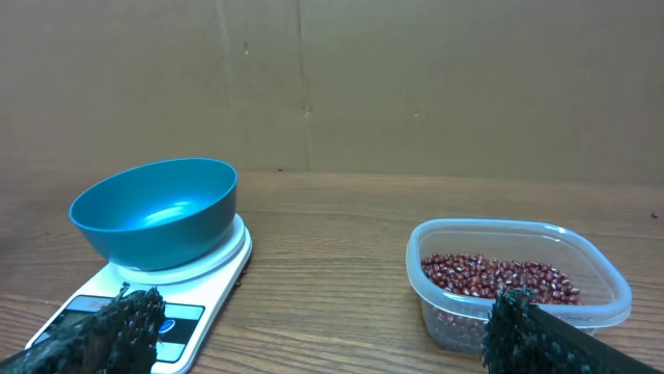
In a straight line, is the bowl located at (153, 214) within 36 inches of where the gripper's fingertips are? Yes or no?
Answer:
Yes
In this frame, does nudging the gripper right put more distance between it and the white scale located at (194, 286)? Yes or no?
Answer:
Yes
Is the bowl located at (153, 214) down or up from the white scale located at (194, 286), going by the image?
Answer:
Up
